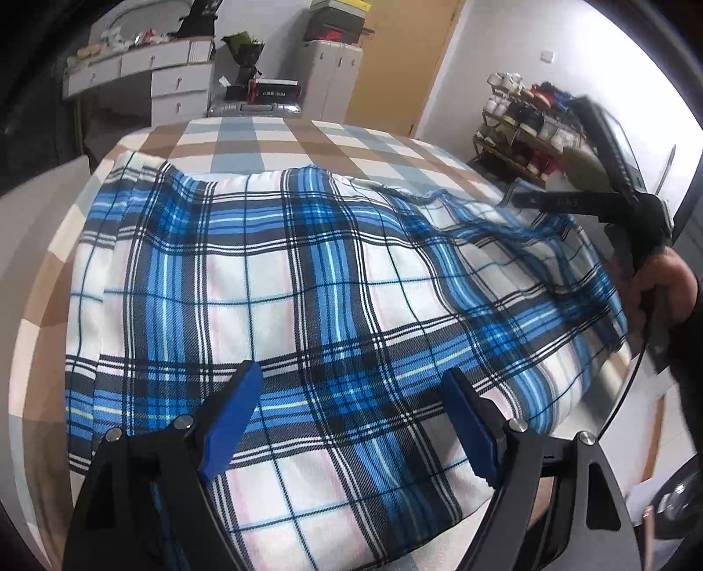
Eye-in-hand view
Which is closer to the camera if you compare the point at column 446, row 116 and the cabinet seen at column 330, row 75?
the cabinet seen at column 330, row 75
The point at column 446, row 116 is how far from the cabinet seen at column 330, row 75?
1.062 m
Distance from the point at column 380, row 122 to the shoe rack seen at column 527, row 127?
1.212 m
